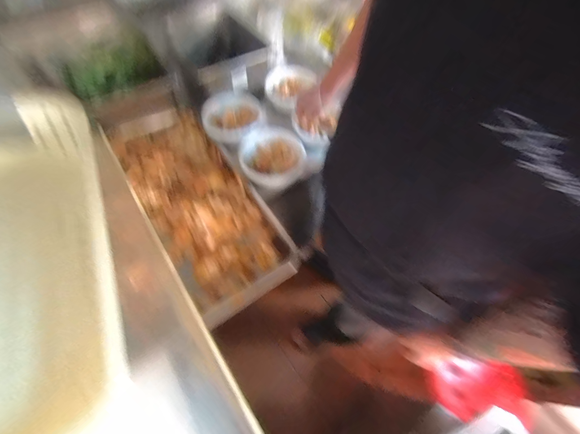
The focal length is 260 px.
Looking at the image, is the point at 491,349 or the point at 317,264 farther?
the point at 317,264

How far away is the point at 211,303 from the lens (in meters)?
0.511

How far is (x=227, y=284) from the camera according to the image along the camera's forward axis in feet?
1.768

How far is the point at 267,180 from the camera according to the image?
696 mm

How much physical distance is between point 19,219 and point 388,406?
1315mm

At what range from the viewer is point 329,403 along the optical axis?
114.1 cm

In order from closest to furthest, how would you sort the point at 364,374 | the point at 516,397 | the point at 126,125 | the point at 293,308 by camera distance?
the point at 126,125 < the point at 516,397 < the point at 364,374 < the point at 293,308

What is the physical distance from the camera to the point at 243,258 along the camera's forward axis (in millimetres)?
579

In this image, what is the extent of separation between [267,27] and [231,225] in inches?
31.54

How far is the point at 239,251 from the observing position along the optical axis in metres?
0.587

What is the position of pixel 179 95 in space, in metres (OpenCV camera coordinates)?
(-0.330, -0.363, 0.790)

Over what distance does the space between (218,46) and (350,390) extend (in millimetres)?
1518

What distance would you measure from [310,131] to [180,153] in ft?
1.217

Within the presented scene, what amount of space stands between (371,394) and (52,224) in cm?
130.8

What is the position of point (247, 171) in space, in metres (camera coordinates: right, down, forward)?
(-0.112, -0.121, 0.694)

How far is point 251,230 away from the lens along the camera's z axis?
0.617 metres

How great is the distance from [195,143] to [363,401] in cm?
121.0

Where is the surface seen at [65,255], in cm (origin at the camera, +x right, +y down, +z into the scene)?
(-17.6, 3.0, 20.7)

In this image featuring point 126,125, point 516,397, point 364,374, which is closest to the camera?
point 126,125

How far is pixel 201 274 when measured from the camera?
548mm

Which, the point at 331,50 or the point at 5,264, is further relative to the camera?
the point at 331,50

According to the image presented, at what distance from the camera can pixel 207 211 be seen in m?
0.610
